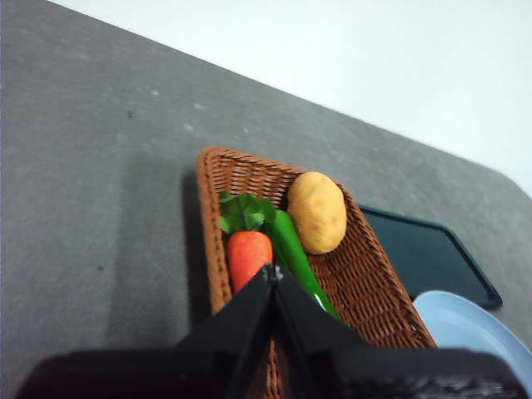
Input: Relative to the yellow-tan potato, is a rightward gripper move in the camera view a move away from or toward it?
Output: toward
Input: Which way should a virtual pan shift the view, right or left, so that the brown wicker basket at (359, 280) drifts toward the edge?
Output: left
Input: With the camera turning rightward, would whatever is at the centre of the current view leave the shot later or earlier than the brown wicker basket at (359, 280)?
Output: earlier
